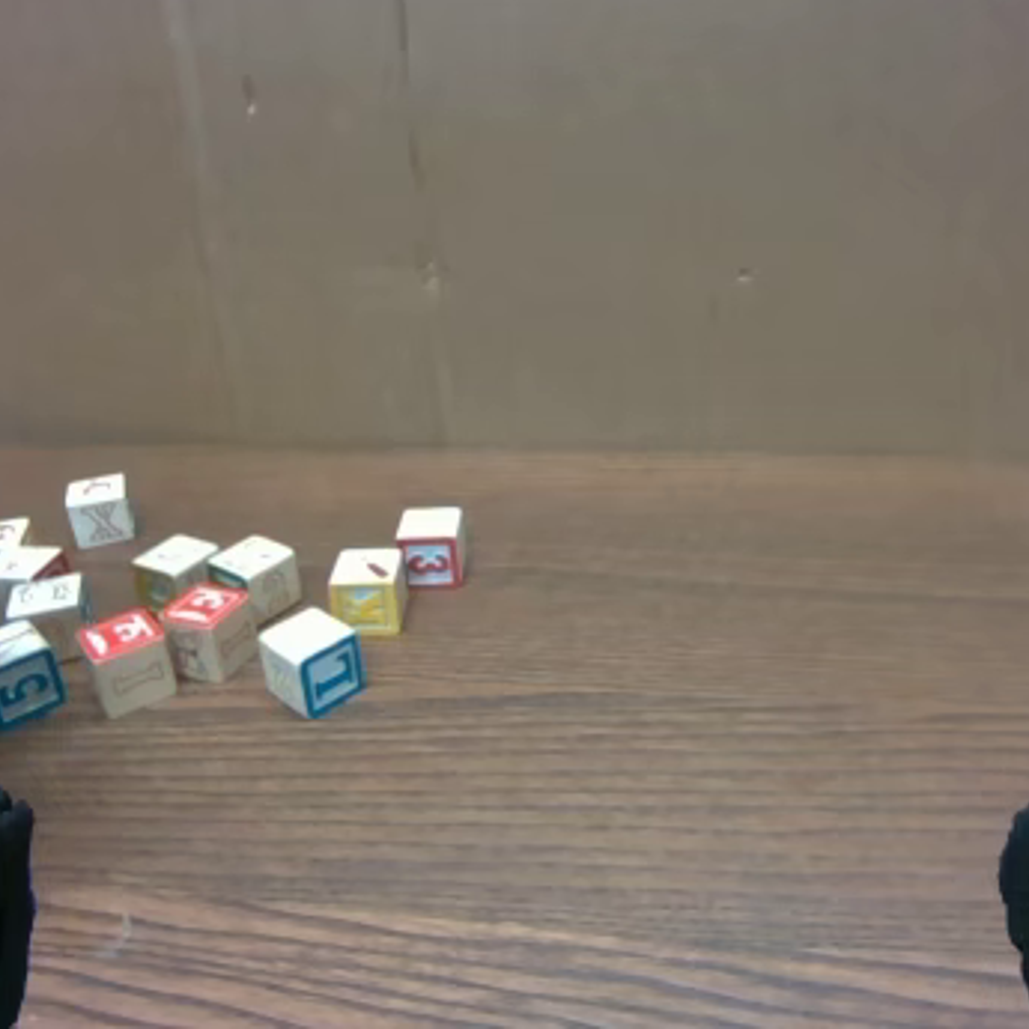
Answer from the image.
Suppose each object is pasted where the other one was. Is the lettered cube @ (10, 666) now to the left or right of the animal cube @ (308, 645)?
Right.
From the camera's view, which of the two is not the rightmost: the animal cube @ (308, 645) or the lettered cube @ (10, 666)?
The lettered cube.
